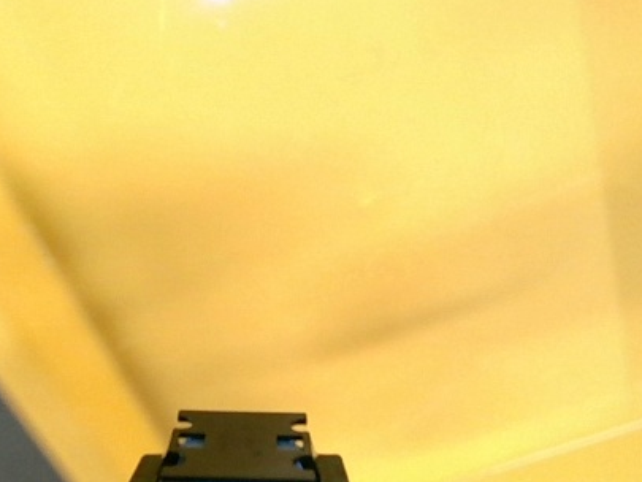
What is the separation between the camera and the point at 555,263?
0.230m

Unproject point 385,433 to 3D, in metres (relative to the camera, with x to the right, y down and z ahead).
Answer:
(0.026, 0.079, 0.250)

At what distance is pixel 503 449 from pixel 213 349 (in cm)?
13.3

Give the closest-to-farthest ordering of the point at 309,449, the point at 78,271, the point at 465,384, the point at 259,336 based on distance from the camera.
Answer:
the point at 309,449 → the point at 78,271 → the point at 259,336 → the point at 465,384

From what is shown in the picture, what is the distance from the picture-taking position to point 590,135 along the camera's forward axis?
21.2cm

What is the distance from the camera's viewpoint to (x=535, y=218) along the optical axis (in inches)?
8.71

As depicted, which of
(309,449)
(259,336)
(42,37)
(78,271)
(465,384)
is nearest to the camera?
(309,449)

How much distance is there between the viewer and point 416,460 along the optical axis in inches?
10.18

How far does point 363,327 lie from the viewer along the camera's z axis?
0.229 metres

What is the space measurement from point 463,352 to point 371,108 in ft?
0.335

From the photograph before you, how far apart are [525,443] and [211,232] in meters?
0.162

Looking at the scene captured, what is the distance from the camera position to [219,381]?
0.230 meters

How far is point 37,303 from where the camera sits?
0.191 metres

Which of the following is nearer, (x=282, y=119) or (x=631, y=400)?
(x=282, y=119)

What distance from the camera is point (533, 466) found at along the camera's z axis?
0.263 m

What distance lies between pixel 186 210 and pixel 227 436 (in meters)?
0.088

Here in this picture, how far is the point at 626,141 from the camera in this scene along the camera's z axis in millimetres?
214

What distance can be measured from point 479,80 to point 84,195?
5.14 inches

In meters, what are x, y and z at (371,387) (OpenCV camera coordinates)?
(0.020, 0.058, 0.240)

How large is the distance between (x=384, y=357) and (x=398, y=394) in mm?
19

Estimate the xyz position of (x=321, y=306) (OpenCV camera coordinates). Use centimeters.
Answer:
(0.0, 2.4, 22.3)

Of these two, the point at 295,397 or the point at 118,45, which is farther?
the point at 295,397

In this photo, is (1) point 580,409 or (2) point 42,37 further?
(1) point 580,409
